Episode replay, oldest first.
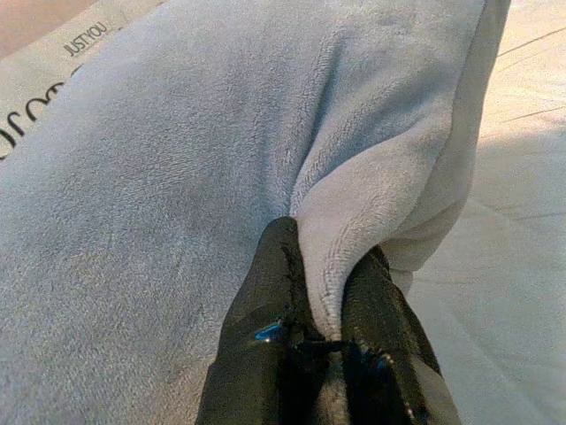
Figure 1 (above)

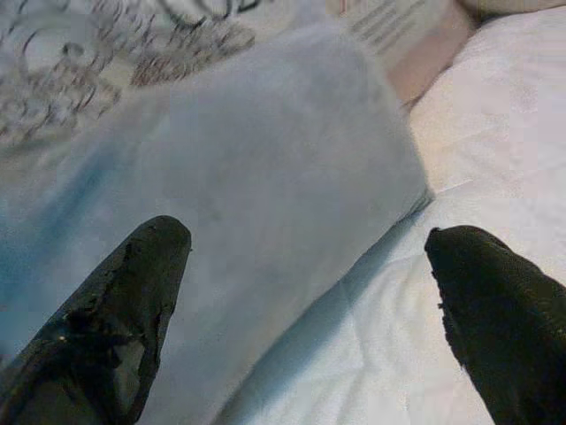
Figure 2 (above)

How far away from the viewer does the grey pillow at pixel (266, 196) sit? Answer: about 25.3 cm
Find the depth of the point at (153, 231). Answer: about 8.9 cm
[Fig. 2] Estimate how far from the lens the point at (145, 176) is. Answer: about 21.6 cm
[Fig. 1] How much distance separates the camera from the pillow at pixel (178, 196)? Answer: about 9.8 cm
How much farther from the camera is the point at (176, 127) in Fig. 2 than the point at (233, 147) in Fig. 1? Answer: 12.1 cm
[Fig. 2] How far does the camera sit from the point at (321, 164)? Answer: about 27.8 cm
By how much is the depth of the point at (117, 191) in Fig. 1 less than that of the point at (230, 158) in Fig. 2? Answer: 14.7 cm
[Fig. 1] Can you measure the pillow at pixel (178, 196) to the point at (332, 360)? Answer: about 5.9 cm
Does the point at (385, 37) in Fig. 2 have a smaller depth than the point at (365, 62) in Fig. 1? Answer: no
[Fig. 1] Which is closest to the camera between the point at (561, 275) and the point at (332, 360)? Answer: the point at (332, 360)
